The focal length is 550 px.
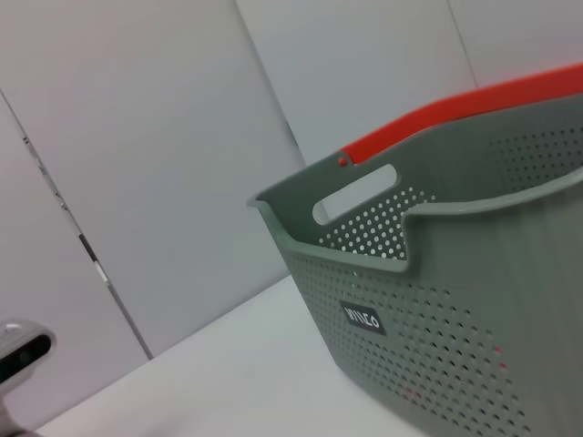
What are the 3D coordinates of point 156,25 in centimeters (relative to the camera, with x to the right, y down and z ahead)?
(-21.2, -29.2, 83.6)

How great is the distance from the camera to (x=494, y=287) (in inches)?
10.43

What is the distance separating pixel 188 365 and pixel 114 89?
0.415 m

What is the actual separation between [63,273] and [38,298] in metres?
0.047

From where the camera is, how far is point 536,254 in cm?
24.3

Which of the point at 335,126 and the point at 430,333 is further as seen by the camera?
the point at 335,126

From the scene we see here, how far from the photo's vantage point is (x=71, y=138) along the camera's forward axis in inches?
31.56

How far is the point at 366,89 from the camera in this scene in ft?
2.411

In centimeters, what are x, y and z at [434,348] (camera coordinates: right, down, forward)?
(8.4, 7.9, 34.1)

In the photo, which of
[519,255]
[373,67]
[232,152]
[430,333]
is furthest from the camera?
[232,152]

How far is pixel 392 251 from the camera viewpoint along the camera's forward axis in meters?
0.622

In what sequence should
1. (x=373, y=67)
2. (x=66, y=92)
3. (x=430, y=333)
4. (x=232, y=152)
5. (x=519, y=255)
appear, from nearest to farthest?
(x=519, y=255)
(x=430, y=333)
(x=373, y=67)
(x=66, y=92)
(x=232, y=152)

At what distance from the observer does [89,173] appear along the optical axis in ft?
2.671

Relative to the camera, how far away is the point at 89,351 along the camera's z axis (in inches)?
32.77

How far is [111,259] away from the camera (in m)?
0.836

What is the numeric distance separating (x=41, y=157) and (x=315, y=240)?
446 mm

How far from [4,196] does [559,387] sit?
0.743m

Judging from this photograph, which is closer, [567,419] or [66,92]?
[567,419]

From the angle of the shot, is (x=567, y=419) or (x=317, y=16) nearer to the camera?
(x=567, y=419)

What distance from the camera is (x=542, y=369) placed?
0.888 feet

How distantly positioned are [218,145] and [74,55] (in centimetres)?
24.0

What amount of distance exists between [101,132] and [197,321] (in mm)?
329

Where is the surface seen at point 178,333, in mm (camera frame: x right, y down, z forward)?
(-188, 181, 882)
